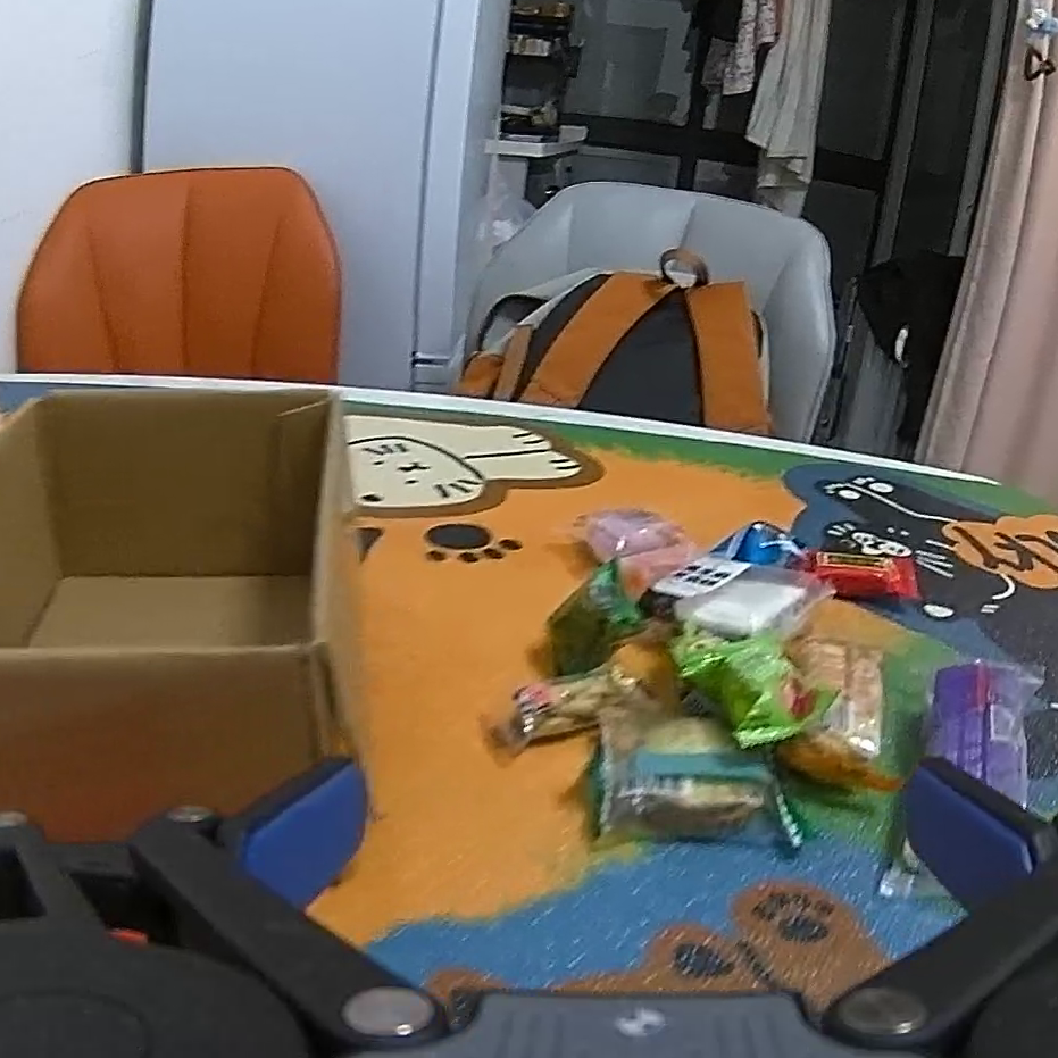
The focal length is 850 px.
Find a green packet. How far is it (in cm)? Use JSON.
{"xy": [750, 680], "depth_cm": 31.5}
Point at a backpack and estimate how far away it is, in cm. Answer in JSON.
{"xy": [675, 347], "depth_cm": 93.9}
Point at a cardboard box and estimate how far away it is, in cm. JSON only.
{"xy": [119, 623], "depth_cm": 34.0}
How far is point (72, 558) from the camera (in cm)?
35.7
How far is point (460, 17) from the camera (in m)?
1.012
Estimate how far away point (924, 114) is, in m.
2.801
